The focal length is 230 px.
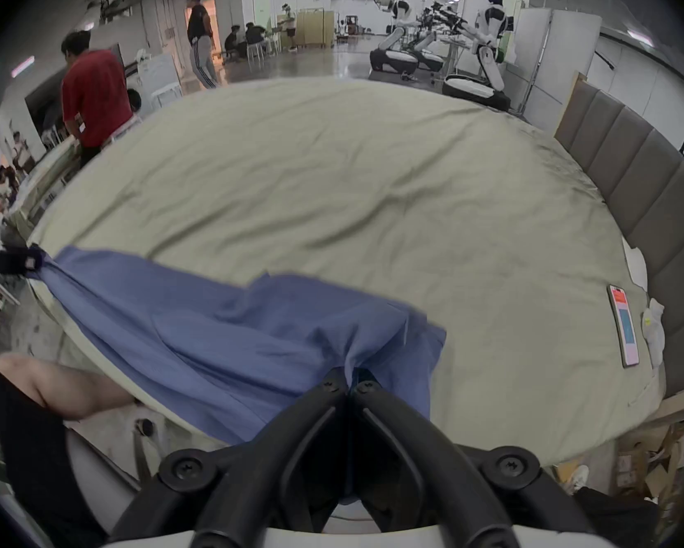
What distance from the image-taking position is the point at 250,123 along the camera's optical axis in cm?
47.9

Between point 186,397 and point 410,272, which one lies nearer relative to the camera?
point 186,397

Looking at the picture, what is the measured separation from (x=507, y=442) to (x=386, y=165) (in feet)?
1.395

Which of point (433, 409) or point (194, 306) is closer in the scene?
point (433, 409)

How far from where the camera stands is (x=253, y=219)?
0.963 feet

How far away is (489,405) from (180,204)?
0.494 m

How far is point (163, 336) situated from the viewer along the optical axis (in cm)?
17.4

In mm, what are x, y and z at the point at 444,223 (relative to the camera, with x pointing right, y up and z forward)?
(141, 70, 300)

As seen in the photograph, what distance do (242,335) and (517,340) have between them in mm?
289

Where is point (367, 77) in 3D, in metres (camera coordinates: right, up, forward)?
(0.339, 2.727, 2.493)

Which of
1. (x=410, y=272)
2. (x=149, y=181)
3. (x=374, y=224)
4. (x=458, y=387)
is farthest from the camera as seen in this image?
(x=149, y=181)

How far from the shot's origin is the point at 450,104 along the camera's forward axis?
0.640 metres

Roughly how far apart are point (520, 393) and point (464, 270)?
0.159 metres

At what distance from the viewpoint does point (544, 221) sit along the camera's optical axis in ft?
1.059

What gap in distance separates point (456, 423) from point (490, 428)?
0.041 metres

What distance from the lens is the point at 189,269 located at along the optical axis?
0.816 feet

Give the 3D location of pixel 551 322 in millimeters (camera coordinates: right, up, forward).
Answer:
(275, -64, 222)

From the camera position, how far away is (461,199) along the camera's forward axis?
13.03 inches

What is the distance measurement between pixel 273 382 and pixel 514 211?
432 mm

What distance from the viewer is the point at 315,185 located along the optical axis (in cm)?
33.4

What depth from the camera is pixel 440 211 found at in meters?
0.313

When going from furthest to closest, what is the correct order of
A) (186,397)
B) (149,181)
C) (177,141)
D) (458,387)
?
(177,141) → (149,181) → (458,387) → (186,397)
